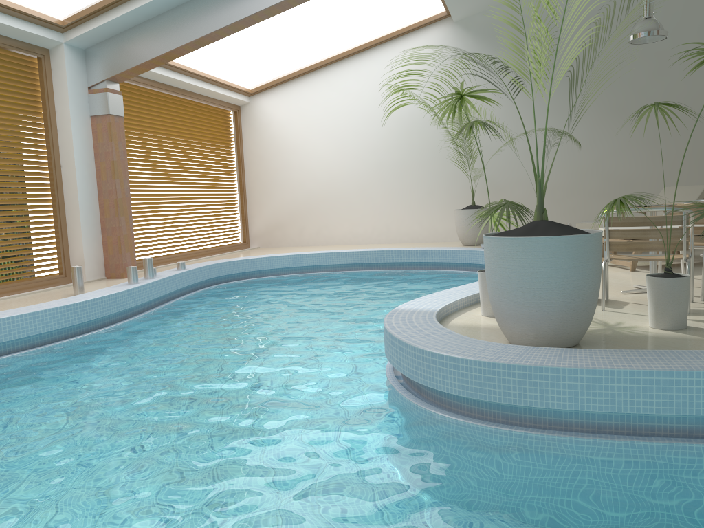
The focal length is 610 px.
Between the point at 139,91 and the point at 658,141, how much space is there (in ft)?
29.3

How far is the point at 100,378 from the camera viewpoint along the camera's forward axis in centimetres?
426

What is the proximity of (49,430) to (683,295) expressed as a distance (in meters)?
3.72

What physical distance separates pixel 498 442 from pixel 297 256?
24.1 ft

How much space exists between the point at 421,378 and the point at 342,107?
31.9 ft

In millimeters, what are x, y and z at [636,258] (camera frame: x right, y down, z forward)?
(2092, -38, 4476)

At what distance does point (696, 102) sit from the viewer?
1050 centimetres

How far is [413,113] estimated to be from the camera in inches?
467

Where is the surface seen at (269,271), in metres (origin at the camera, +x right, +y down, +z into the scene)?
(-1.33, 0.13, 9.90)

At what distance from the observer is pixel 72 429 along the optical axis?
10.7ft

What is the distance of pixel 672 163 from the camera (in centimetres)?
1071

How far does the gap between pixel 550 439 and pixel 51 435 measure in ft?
8.28

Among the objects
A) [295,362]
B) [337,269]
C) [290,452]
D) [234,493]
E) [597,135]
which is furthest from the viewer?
[597,135]

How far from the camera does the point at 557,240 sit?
3.21m

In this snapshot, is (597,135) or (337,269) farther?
(597,135)

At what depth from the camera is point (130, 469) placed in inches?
107

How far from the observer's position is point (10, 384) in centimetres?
422

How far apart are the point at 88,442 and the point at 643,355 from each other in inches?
109

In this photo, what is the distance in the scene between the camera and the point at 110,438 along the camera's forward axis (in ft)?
10.2

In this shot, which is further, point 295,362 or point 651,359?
point 295,362

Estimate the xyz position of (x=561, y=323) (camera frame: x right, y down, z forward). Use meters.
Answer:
(1.13, 0.32, 3.30)

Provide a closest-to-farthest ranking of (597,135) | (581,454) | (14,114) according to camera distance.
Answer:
(581,454) → (14,114) → (597,135)

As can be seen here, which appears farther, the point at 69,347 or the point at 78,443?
the point at 69,347
